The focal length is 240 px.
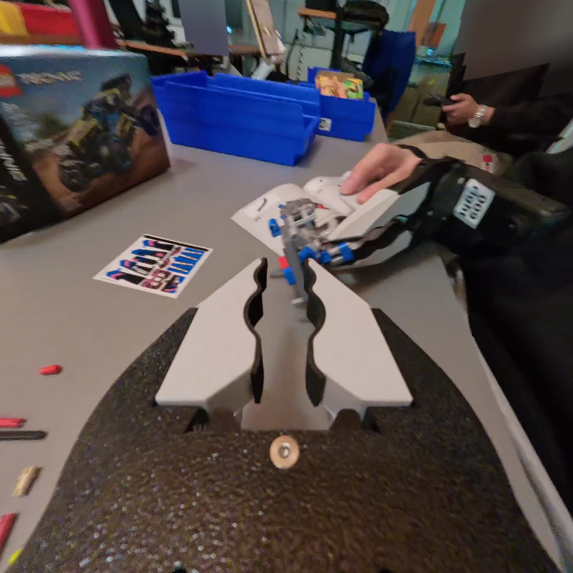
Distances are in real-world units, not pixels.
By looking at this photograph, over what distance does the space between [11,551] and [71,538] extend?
0.142 m

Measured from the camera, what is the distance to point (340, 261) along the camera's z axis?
0.617ft

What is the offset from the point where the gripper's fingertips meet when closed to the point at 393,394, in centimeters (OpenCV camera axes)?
(2.9, 4.4, -8.7)

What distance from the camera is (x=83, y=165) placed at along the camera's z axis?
28.3 cm

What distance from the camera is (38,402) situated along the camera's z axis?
154mm

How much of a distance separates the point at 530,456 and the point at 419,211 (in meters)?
0.238

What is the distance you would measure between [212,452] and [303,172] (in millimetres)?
486

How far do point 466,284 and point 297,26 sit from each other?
7116 millimetres

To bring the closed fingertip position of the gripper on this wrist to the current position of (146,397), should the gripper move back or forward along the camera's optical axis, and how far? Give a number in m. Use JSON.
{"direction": "back", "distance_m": 0.089}

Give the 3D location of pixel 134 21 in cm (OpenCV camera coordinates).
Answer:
(-171.2, -297.2, 270.1)

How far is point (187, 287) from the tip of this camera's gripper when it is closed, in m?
0.127

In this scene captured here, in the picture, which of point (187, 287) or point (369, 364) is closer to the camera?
point (369, 364)

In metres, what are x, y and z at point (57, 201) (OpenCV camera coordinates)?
(-0.258, -0.096, 0.271)

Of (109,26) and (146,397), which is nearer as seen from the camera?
(146,397)

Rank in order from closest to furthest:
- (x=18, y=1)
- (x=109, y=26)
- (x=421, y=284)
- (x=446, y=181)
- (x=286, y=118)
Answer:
(x=446, y=181), (x=421, y=284), (x=286, y=118), (x=109, y=26), (x=18, y=1)

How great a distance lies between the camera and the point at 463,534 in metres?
0.040

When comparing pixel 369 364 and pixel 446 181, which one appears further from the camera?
pixel 446 181

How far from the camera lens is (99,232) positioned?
0.911 ft

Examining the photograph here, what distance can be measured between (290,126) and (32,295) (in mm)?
424

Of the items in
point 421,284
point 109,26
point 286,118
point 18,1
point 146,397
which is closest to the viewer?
point 146,397

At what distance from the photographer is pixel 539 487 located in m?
0.198

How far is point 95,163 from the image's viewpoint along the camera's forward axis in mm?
294

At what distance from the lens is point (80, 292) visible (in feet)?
0.711

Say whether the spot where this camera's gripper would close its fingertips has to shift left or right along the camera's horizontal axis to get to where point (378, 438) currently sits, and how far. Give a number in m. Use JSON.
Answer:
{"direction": "right", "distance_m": 0.020}

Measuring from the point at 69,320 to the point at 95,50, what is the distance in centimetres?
31.8

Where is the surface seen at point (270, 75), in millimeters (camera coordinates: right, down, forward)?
(-239, -3217, 3663)

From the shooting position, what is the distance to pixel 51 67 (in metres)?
0.232
